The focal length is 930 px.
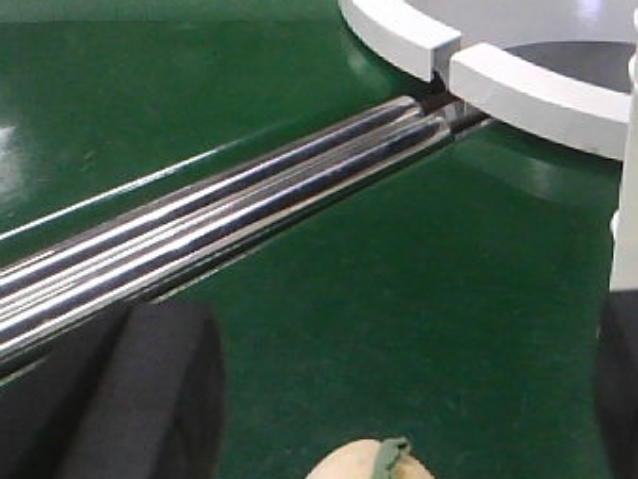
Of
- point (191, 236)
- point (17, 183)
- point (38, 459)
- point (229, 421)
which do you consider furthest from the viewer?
point (17, 183)

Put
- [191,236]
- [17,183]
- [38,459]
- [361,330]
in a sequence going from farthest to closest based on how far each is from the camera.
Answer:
1. [17,183]
2. [191,236]
3. [361,330]
4. [38,459]

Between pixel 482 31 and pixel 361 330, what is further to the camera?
pixel 482 31

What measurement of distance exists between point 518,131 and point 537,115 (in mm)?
34

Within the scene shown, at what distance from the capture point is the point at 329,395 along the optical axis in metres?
0.51

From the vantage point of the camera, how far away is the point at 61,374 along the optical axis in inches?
4.00

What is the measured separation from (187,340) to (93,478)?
2.2 centimetres

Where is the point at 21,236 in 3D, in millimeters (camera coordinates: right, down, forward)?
(-191, -4, 633)

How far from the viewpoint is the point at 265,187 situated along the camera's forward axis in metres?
0.65

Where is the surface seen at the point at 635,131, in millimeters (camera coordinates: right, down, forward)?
(142, -48, 407)

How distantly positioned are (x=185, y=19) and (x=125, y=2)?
3.00 inches

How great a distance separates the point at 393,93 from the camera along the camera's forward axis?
0.73 metres

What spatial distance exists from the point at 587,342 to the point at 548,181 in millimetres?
148

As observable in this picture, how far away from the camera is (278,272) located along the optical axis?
1.910ft

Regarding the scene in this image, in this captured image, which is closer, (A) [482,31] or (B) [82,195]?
(B) [82,195]

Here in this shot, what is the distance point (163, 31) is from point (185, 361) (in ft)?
2.56

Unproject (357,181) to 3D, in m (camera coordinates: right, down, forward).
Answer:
(0.026, -0.040, 0.648)

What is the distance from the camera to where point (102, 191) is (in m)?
0.66

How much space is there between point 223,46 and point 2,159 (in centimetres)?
21.5

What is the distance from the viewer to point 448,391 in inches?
19.62

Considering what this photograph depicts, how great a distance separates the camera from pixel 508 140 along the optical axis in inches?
26.36

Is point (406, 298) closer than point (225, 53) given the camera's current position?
Yes

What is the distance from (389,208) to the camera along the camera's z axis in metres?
0.62
